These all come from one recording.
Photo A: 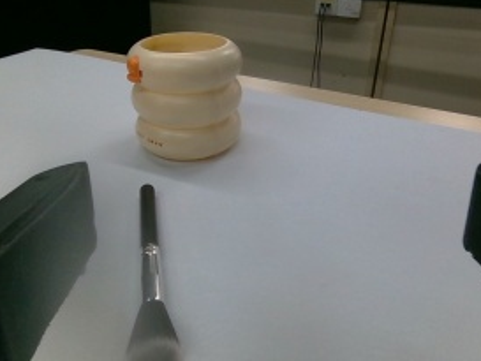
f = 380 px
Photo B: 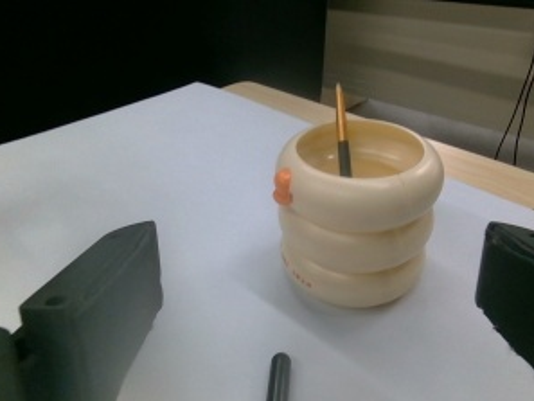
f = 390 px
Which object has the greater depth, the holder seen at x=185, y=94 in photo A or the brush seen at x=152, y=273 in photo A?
the holder
